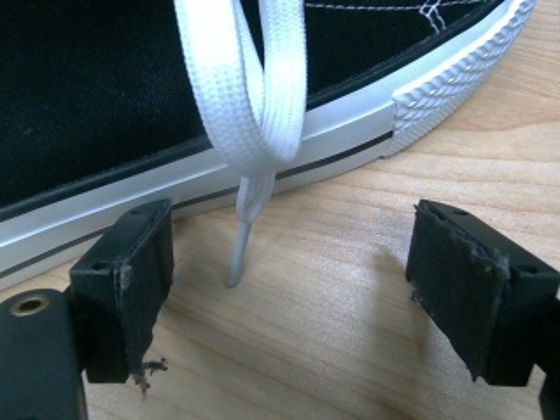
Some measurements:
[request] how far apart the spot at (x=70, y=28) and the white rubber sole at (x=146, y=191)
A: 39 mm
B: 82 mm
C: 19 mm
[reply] A
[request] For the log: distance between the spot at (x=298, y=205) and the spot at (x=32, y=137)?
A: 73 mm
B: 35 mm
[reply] A
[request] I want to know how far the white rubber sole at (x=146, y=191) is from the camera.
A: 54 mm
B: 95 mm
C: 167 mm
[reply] B
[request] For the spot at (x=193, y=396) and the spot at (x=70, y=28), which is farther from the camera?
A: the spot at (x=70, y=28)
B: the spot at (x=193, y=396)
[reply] B
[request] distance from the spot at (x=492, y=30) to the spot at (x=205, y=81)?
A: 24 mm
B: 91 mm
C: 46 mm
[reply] B
